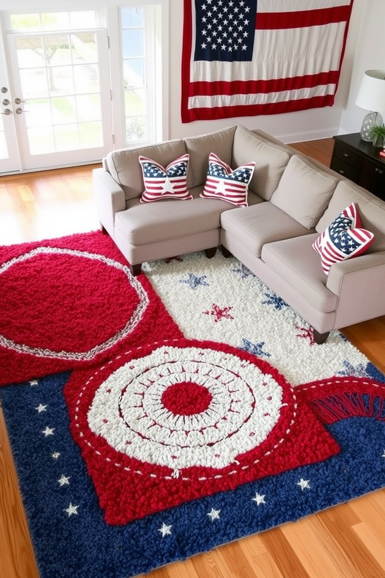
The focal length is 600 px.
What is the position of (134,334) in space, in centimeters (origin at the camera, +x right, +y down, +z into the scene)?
(-40, 31, 411)

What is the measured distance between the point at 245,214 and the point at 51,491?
2.62 metres

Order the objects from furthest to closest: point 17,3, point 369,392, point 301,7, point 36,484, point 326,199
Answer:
point 301,7
point 17,3
point 326,199
point 369,392
point 36,484

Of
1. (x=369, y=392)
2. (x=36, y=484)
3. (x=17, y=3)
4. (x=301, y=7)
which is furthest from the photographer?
(x=301, y=7)

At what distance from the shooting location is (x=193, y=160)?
5.18 metres

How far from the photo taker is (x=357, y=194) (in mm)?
4319

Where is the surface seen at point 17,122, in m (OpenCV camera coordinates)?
(-1.81, -1.72, 6.15)

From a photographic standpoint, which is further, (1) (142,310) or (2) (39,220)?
(2) (39,220)

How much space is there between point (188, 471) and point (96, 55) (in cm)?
462

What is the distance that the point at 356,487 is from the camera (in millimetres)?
3159

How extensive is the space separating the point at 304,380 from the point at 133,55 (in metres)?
4.30

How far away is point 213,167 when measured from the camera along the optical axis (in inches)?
198

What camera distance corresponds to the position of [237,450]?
130 inches

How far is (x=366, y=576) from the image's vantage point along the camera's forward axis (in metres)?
2.79

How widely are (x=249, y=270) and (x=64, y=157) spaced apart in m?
2.83

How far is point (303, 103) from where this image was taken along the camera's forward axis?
286 inches

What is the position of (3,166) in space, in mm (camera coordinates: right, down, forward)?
(-2008, -1298, 6347)

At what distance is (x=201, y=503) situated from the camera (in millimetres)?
3043

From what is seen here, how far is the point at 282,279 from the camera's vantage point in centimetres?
428

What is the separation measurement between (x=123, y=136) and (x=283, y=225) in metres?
2.85

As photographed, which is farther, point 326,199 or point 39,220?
point 39,220

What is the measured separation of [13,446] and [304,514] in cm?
160
